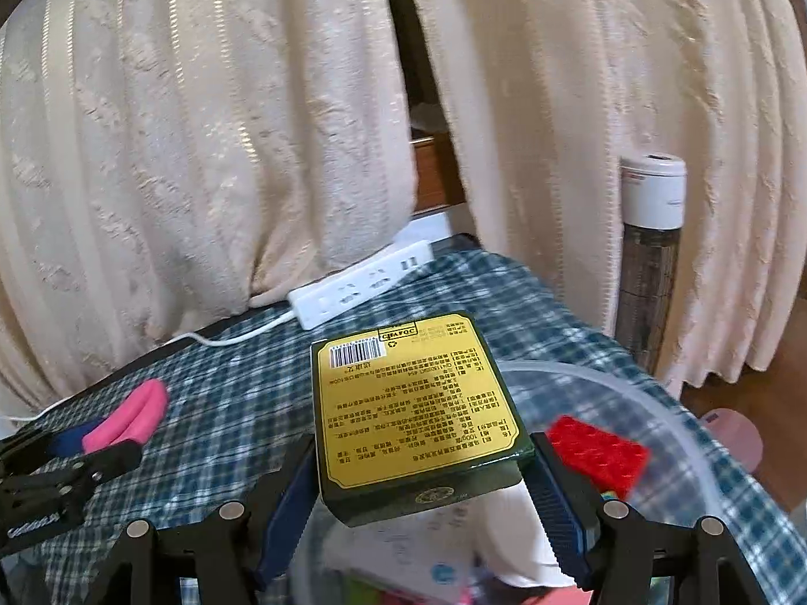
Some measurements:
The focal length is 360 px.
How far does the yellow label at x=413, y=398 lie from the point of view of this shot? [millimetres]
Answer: 112 millimetres.
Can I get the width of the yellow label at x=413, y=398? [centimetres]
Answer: 5.8 centimetres.
